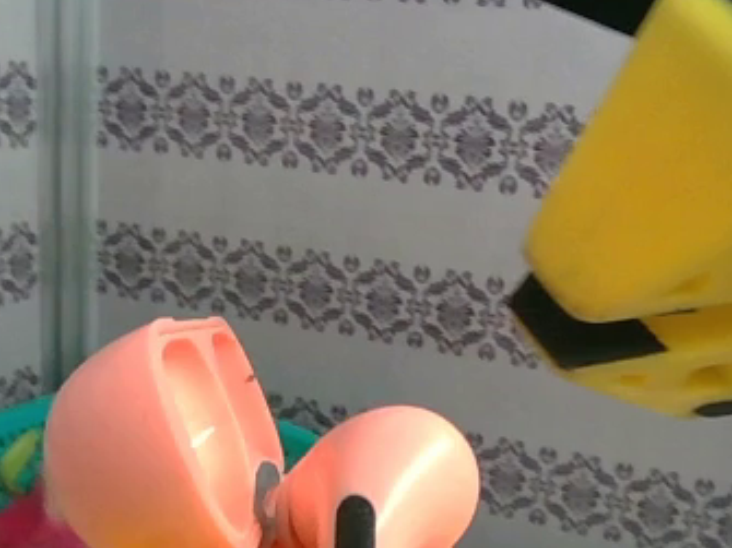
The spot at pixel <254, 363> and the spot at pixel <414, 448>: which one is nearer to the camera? The spot at pixel <414, 448>.
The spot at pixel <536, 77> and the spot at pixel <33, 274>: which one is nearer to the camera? The spot at pixel <536, 77>.
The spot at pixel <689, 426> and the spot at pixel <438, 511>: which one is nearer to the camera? The spot at pixel <438, 511>.
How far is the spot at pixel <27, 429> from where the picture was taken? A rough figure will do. 66 centimetres.
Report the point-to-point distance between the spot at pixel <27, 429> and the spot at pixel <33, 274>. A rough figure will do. 16 centimetres.
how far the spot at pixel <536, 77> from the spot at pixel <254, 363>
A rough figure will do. 33 centimetres.
